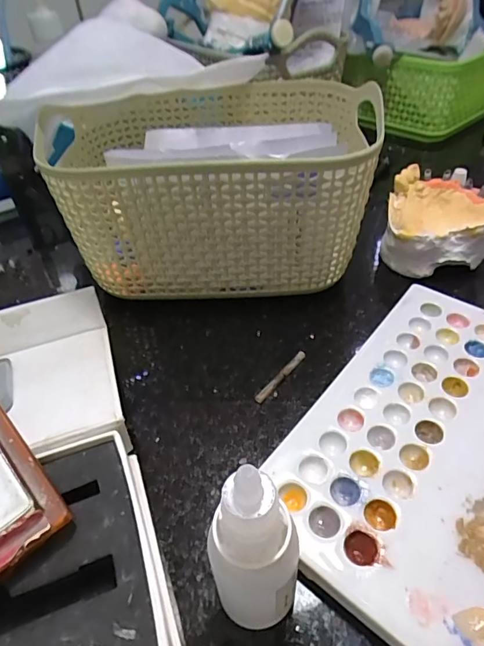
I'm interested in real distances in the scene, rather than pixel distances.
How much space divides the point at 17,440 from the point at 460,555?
151 mm

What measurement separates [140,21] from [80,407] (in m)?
0.288

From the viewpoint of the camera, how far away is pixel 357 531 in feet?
0.478

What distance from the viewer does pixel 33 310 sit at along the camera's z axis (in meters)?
0.229

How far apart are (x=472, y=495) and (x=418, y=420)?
33 mm

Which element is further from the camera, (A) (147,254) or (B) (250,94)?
(B) (250,94)

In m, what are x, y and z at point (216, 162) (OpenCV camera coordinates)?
(-0.011, -0.068, 0.186)

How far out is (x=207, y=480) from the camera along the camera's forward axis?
0.566ft

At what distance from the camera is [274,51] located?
313 millimetres

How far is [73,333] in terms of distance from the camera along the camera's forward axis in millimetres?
233

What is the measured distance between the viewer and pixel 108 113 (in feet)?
0.904

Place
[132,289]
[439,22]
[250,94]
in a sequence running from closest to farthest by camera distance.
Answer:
[132,289] < [250,94] < [439,22]

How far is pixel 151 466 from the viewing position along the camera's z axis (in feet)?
0.582

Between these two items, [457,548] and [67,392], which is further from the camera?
[67,392]

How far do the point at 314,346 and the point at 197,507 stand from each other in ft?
0.321

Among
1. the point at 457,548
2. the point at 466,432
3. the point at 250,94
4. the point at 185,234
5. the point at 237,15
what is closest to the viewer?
the point at 457,548

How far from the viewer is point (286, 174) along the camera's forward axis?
18.9 centimetres

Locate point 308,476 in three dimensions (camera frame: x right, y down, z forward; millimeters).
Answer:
(25, 57, 161)

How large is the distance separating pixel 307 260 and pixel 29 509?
0.161 m

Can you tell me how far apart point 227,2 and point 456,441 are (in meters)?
0.353

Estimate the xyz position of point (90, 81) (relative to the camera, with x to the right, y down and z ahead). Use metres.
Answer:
(-0.086, -0.138, 0.248)

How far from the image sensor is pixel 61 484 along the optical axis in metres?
0.151

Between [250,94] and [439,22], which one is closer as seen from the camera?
[250,94]
